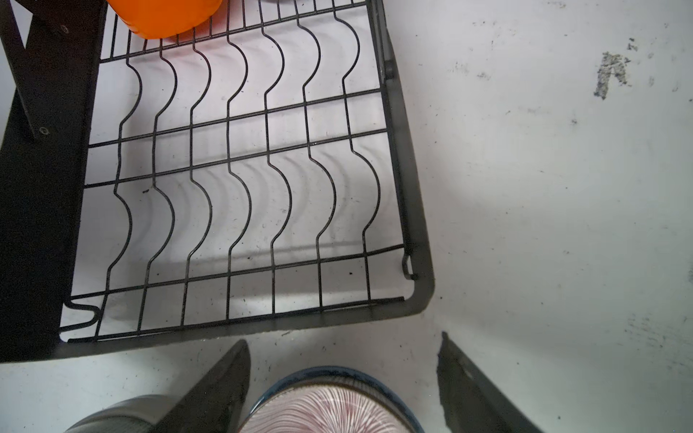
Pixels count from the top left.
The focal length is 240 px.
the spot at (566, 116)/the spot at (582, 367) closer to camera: The spot at (582, 367).
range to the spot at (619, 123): 0.207 meters.
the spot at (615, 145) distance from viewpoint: 0.204 meters.
